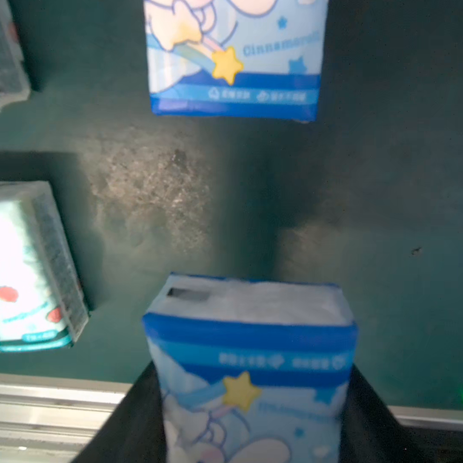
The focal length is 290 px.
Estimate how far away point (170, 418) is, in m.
0.071
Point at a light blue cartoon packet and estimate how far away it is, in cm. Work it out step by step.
Location: (235, 23)
Edges: (147, 44), (322, 44)
Size in the image = 322 - 147 = 175 px
Real size ≈ 5.0 cm
Depth = focal length × real size / size in the image = 290 × 5.0 / 175 = 8.3 cm
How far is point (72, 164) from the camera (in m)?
0.123
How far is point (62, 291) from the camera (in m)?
0.133
